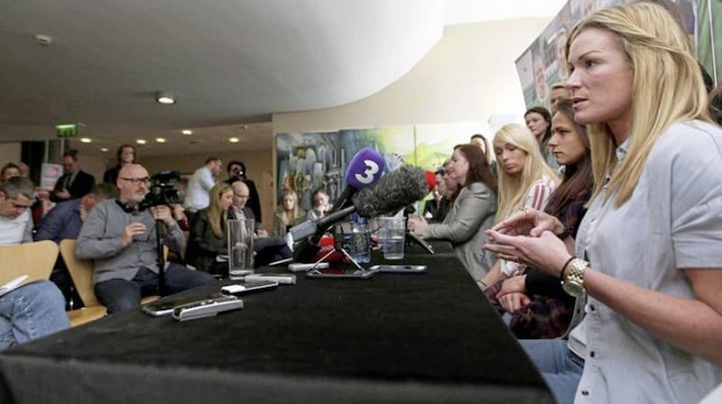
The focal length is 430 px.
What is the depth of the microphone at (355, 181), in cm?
119.2
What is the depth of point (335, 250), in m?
1.120
